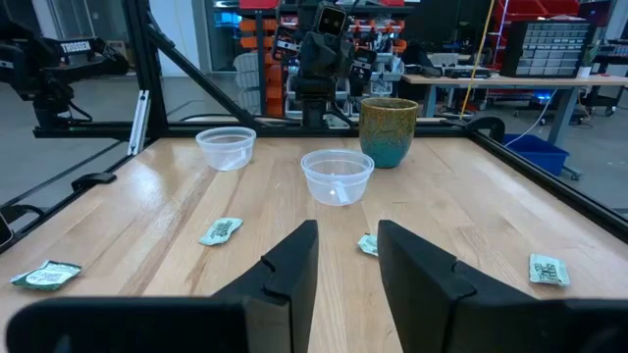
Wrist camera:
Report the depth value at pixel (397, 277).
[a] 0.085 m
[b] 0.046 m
a
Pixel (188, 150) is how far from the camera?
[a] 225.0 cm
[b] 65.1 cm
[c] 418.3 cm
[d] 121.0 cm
b
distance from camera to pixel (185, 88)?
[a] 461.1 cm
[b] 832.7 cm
a
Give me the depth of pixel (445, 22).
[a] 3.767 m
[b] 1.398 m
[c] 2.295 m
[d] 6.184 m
a
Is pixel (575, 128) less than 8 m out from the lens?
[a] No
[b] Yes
b
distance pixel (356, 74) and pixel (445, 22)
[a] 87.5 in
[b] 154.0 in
b
